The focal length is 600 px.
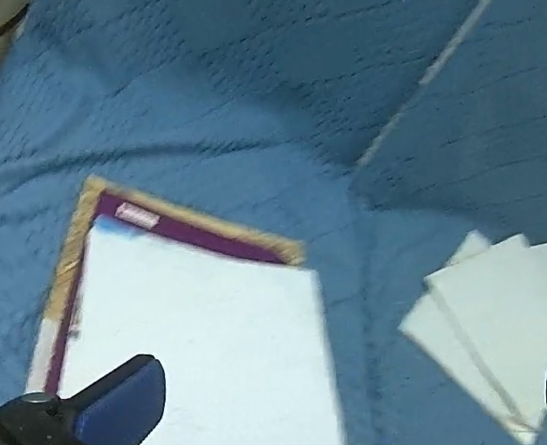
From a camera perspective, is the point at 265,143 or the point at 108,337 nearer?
the point at 108,337

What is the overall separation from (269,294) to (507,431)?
27.2 cm

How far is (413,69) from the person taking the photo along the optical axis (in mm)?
528

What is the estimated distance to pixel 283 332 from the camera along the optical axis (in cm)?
41.7

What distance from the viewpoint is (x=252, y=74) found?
0.552 m

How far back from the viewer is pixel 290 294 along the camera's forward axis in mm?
439

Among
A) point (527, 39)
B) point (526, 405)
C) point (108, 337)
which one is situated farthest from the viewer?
point (526, 405)

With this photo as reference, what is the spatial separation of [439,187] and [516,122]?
0.106m

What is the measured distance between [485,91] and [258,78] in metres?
0.209

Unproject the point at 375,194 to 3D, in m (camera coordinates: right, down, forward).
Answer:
(0.100, -0.028, 0.590)

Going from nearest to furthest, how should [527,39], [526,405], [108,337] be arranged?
[108,337] → [527,39] → [526,405]

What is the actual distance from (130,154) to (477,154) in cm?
32.8

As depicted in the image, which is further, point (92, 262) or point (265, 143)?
point (265, 143)

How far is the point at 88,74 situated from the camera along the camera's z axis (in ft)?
1.719

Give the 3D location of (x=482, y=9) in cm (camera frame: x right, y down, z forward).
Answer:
(17.1, -18.0, 46.2)

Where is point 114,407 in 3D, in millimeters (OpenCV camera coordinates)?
(-32, 36, 114)

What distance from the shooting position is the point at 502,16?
45.4 cm

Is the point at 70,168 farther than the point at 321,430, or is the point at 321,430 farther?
the point at 70,168

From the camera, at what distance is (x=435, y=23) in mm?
492

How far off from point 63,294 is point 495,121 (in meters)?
0.404

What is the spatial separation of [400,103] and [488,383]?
282 millimetres

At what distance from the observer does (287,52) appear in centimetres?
53.2

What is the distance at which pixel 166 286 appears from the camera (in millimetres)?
398
